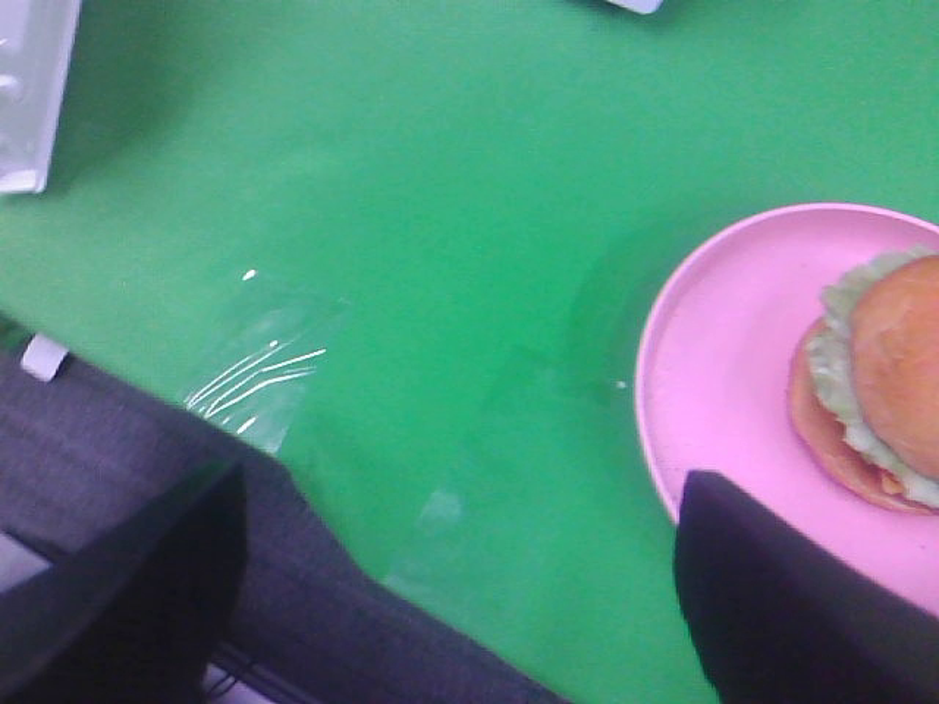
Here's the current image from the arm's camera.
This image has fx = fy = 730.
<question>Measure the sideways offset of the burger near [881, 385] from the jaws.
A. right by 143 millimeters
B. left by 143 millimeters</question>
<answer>A.</answer>
